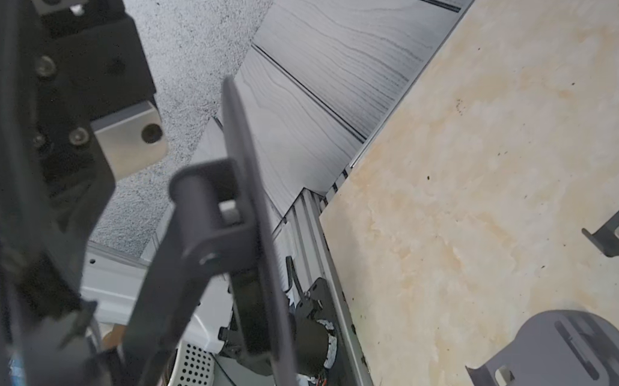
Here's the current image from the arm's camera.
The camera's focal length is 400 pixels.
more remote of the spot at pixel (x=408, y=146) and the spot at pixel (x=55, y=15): The spot at pixel (x=408, y=146)
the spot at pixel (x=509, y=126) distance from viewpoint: 39.5 cm
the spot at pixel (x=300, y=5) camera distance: 57.1 cm
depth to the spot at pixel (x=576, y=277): 30.0 cm
